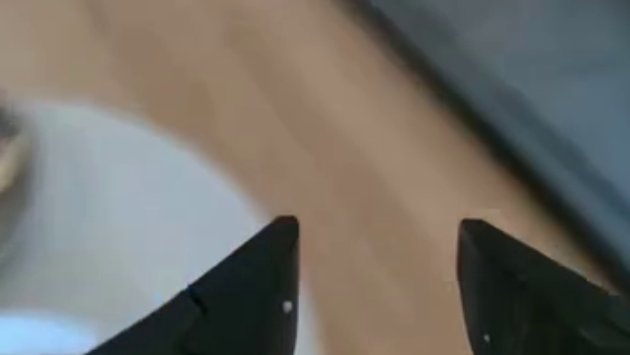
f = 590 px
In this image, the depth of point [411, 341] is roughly 354 mm.
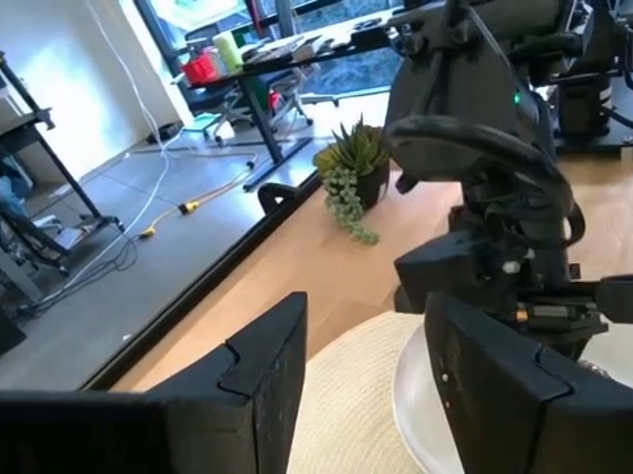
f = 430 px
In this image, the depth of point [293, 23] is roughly 4070 mm.
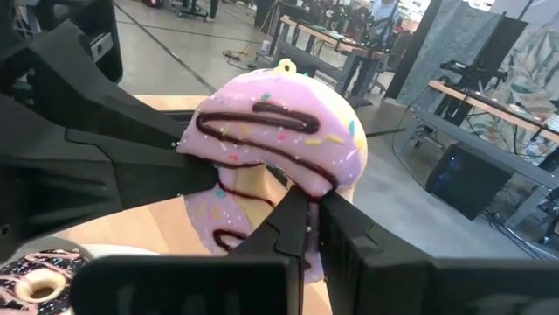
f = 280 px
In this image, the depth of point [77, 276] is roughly 34 mm.
